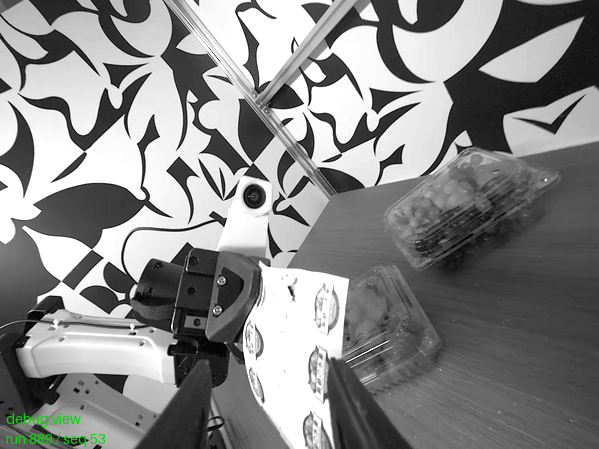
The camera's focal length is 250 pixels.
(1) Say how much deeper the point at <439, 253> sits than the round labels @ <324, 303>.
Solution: about 30.3 centimetres
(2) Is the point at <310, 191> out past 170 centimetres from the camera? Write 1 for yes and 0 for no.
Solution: 0
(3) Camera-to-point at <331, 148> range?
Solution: about 82.5 centimetres
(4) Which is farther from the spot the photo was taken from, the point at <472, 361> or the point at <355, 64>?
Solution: the point at <355, 64>
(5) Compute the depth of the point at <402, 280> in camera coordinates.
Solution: about 41.4 centimetres
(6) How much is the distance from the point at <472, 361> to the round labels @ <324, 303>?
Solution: about 34.4 centimetres
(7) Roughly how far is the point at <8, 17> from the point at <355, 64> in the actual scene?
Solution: about 79.8 centimetres
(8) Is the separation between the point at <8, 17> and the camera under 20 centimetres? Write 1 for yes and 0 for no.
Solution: 0
